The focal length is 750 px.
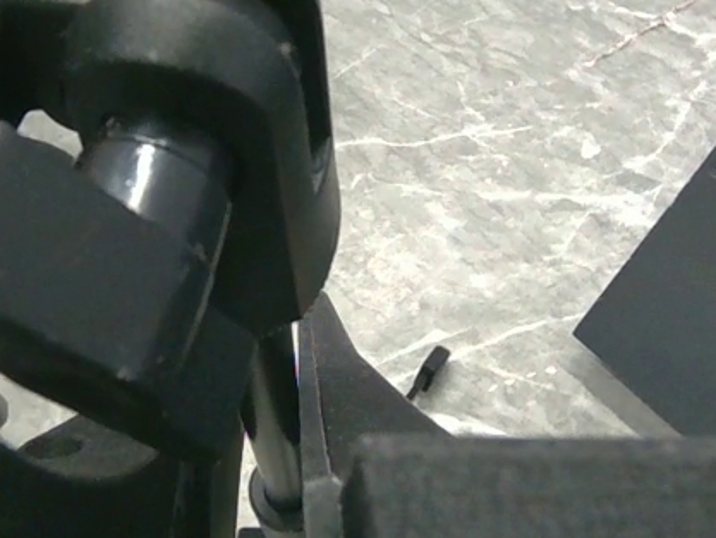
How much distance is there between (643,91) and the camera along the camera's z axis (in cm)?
44.8

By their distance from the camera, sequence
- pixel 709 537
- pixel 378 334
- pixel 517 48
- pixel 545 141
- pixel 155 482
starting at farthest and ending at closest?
1. pixel 517 48
2. pixel 545 141
3. pixel 378 334
4. pixel 155 482
5. pixel 709 537

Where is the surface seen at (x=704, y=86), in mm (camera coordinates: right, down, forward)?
(205, -108, 449)

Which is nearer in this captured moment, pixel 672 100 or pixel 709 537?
pixel 709 537

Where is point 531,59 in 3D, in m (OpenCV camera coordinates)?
(0.107, -0.130, 0.462)

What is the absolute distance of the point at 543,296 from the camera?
0.38 meters

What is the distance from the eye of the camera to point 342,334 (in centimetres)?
11.7

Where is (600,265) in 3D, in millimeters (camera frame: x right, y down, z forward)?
(123, -2, 393)

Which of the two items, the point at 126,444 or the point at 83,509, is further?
the point at 126,444

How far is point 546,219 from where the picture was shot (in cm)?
40.6

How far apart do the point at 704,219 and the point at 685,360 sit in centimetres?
6.1

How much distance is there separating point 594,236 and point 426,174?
95 millimetres

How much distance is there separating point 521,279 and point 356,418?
31.6 cm

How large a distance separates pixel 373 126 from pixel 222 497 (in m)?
0.35

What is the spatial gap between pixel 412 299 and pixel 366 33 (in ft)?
0.63

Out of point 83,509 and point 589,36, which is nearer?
point 83,509

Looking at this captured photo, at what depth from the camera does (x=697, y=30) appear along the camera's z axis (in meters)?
0.47

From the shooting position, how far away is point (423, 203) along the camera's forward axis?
0.41 meters

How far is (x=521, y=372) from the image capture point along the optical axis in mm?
365

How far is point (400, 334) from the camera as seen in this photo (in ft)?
1.23

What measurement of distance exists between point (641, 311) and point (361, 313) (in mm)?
131

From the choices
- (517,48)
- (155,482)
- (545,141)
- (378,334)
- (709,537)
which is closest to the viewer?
(709,537)

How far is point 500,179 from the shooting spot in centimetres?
41.8
